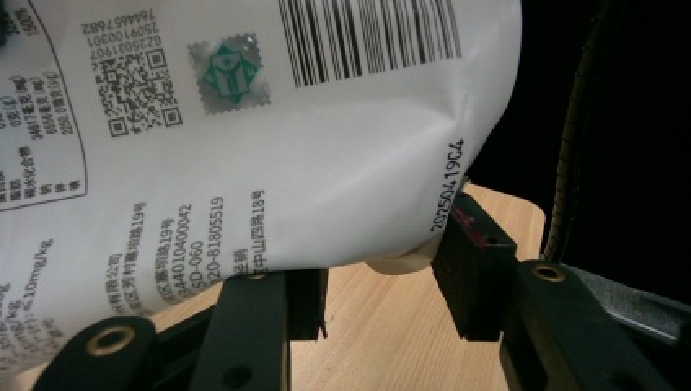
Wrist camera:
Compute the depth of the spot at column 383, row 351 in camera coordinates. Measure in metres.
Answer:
That's 0.211 metres.
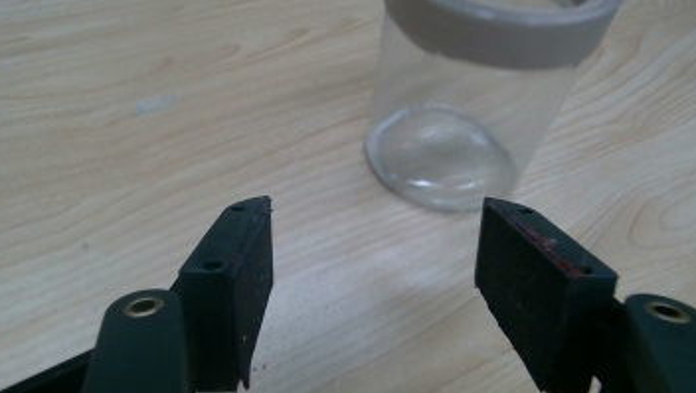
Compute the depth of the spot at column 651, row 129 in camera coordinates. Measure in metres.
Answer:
That's 0.251 metres.
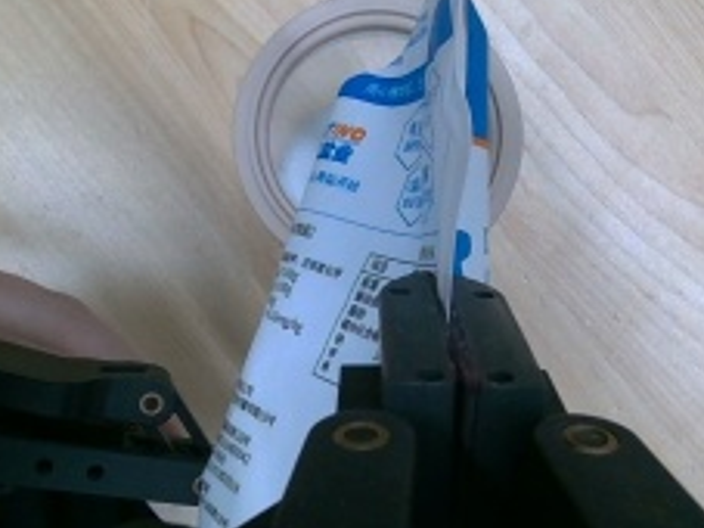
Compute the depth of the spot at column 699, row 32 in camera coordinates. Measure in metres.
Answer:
That's 0.281 metres.
